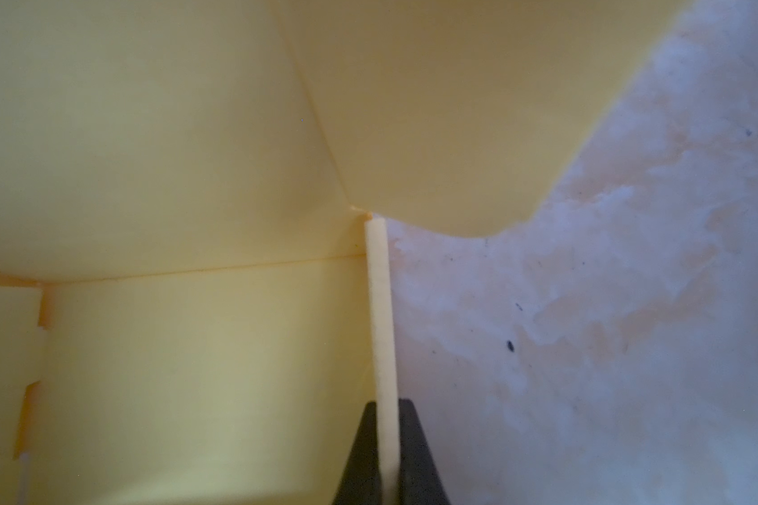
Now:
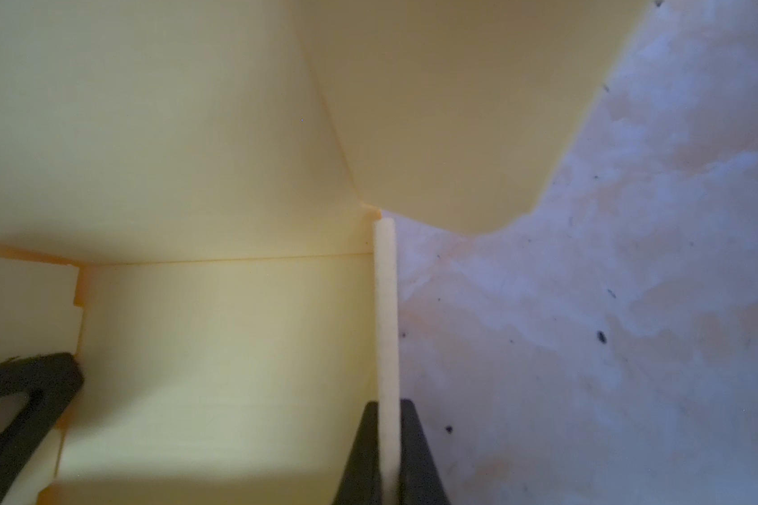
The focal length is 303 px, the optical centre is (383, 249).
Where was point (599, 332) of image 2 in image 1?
[508, 341]
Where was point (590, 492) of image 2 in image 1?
[499, 489]
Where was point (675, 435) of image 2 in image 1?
[569, 432]
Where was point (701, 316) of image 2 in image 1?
[590, 326]
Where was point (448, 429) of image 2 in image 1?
hidden
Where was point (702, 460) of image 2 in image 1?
[590, 453]
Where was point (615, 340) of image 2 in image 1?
[521, 349]
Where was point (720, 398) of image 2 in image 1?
[605, 397]
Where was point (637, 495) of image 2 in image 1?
[538, 489]
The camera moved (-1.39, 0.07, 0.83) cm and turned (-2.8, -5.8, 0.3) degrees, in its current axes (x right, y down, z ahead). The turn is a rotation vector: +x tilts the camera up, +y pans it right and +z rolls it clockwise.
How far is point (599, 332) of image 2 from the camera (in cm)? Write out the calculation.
Same point in image 1: (508, 341)
Lens distortion: small
With the camera's turn undone = (508, 341) rotated by (2.8, 5.8, -0.3) degrees = (544, 328)
Disparity in x = 544 - 599 = -55 px
Pixels from centre = 544 - 383 = 161 px
Depth = (focal length · move right - pixels from centre · move ahead) / disparity = (303 · (-1.39) - 161 · 0.83) / (-55) = (-421.17 - 133.63) / (-55) = -554.8 / (-55) = 10.1 cm
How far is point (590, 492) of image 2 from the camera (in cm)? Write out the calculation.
Same point in image 1: (499, 489)
Lens distortion: small, but non-square pixels can throw off triangulation
Depth ≈ 9.3 cm
